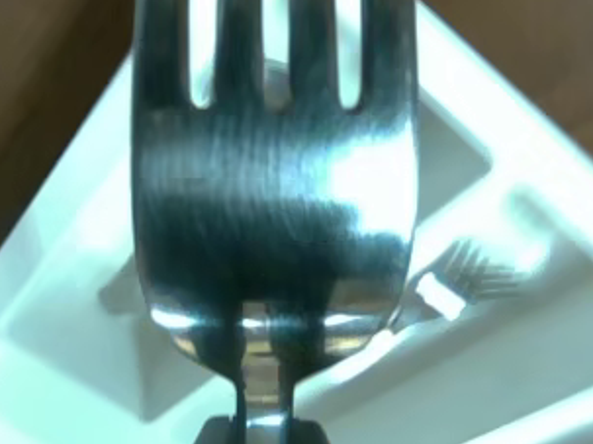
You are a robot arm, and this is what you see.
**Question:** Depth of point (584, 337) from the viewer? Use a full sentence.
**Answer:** From the lens, point (584, 337) is about 30.3 centimeters away.

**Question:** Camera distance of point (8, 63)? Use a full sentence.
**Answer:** From the lens, point (8, 63) is about 28.1 centimeters away.

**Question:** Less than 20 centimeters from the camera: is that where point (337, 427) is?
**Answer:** no

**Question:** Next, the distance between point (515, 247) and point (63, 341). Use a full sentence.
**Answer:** A straight line from point (515, 247) to point (63, 341) would be 25.4 centimeters long.

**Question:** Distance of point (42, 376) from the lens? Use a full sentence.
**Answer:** The camera sees point (42, 376) at a depth of 38.6 centimeters.

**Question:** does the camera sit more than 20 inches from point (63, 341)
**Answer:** no

